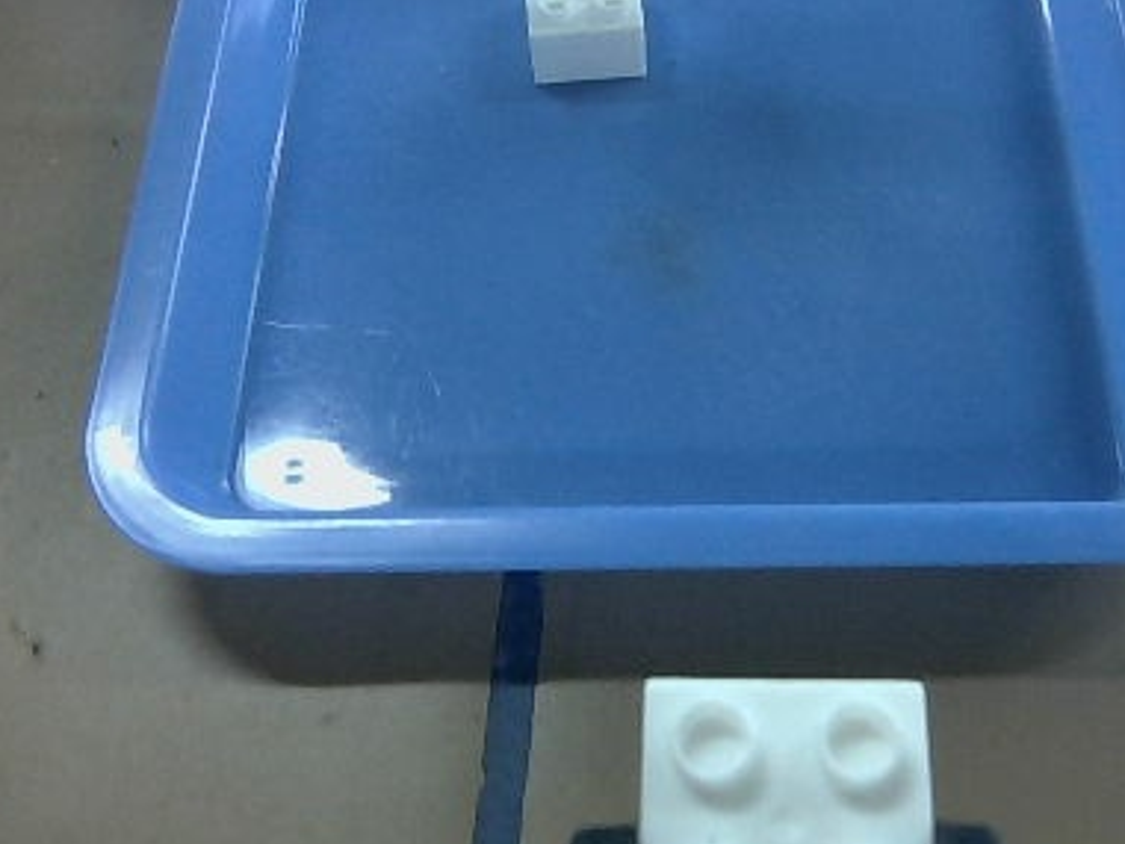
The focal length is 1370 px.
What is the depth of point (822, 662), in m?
0.307
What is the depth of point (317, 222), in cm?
36.8
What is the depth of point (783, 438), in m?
0.336
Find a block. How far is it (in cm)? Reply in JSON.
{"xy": [783, 818], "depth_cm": 14.7}
